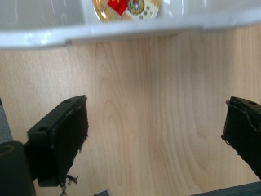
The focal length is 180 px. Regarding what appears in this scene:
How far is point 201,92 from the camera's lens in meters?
0.238

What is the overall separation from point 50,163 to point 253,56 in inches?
10.60

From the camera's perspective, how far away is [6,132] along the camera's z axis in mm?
871

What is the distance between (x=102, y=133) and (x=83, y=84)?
0.225 feet

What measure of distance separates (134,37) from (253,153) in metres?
0.174

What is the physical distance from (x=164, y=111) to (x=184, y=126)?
0.038m

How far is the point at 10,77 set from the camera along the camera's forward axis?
21.2 centimetres

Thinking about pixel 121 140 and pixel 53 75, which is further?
pixel 121 140

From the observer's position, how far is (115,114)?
233 millimetres

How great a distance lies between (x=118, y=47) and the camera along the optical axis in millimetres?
215

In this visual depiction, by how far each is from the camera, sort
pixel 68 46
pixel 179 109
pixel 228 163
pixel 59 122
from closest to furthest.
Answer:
pixel 59 122 < pixel 68 46 < pixel 179 109 < pixel 228 163

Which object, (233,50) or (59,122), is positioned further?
(233,50)

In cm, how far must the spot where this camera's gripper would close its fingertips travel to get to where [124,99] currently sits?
12.0

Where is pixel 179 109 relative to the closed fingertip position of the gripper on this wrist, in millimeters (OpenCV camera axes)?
(54, 9, 128)

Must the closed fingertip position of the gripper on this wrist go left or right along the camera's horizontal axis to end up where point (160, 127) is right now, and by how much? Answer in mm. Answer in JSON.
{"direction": "right", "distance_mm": 27}

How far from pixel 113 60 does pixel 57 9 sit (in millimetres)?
82

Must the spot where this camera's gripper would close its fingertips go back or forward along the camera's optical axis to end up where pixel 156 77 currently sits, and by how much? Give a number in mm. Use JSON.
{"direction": "forward", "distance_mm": 115}

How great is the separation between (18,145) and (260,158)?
0.095 metres

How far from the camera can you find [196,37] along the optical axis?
8.68 inches

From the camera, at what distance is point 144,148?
24.8 cm

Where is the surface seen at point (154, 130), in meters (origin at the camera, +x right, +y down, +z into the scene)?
(0.033, 0.044, 0.244)

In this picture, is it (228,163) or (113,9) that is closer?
(113,9)

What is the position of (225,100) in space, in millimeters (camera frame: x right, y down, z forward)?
(134, 4, 243)

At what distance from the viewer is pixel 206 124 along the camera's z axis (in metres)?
0.249

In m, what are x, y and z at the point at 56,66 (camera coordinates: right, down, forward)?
(-0.087, -0.037, 0.213)

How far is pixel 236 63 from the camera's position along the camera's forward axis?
23.3 centimetres

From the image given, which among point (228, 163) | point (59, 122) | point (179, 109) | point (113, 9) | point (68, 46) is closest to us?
point (59, 122)
